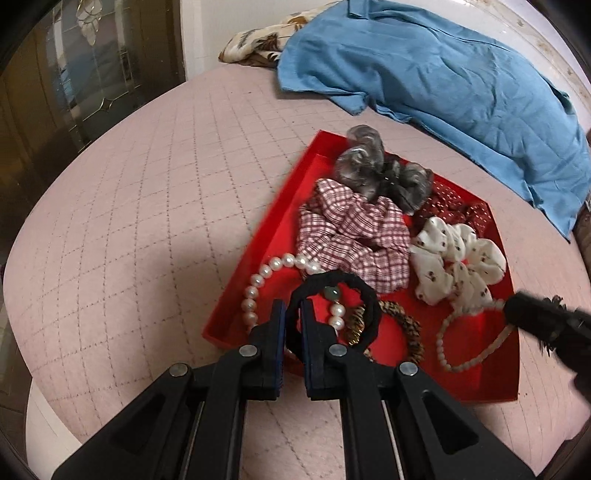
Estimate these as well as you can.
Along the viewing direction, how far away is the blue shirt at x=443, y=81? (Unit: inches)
11.7 in
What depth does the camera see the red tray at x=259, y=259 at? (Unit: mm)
156 mm
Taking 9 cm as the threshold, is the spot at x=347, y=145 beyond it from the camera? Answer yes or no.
yes
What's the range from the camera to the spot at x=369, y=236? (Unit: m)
0.151 m
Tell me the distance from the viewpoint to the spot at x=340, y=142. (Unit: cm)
23.2 cm
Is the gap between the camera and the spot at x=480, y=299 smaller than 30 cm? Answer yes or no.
yes
